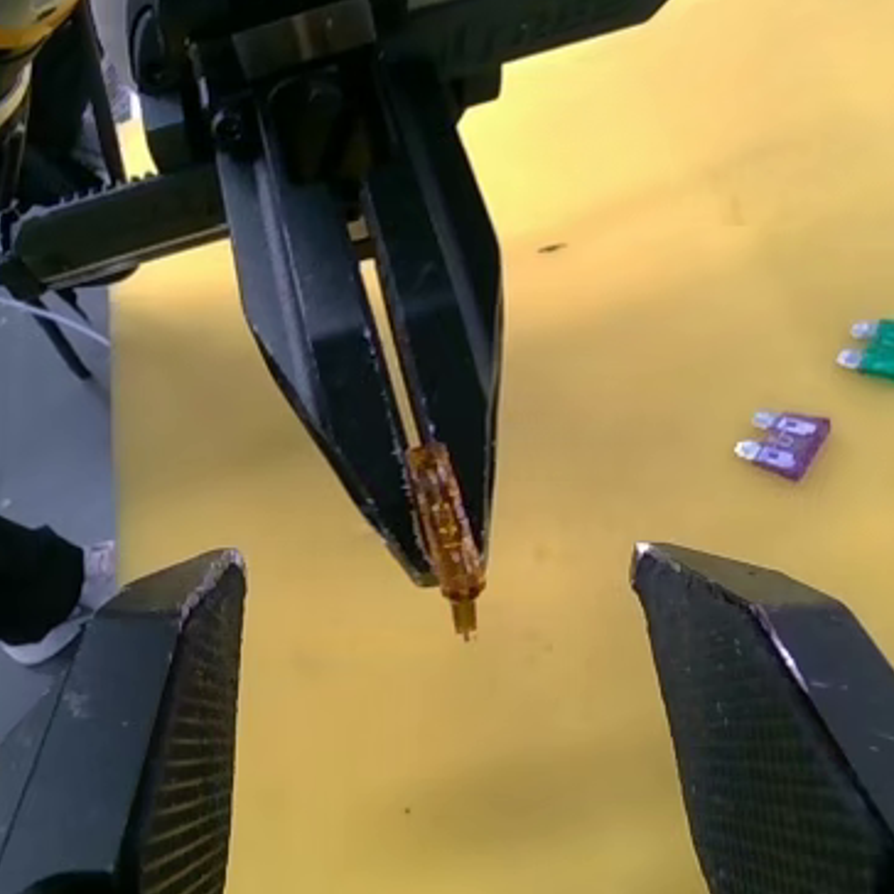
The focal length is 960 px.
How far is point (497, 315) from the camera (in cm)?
11.9
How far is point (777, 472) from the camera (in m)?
0.244
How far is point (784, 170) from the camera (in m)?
0.299
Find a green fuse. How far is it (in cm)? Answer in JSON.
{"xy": [890, 349], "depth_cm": 24.8}
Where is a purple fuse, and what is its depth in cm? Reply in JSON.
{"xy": [789, 443], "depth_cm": 24.4}
